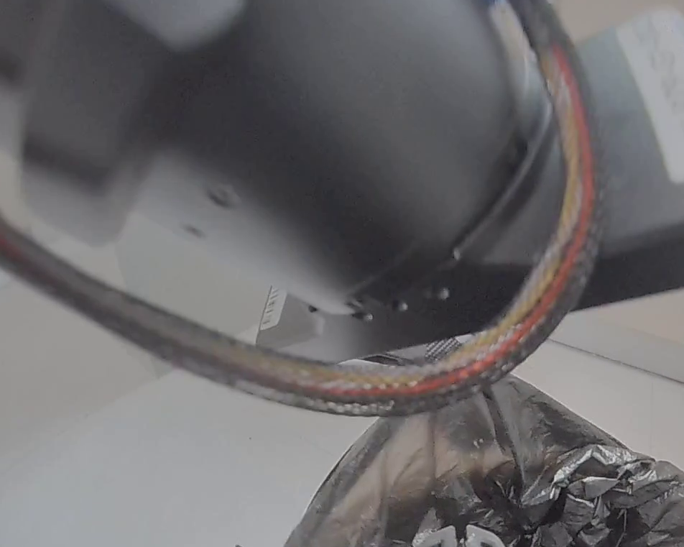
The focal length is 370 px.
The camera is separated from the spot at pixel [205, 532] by 37.0 cm.
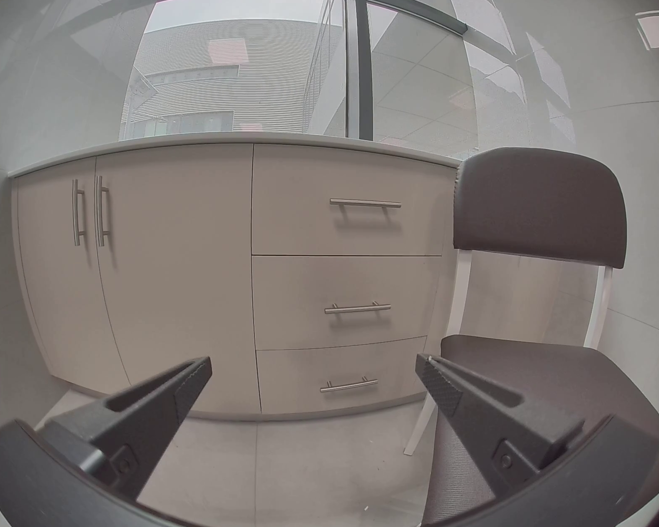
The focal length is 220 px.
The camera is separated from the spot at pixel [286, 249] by 42.5 cm.
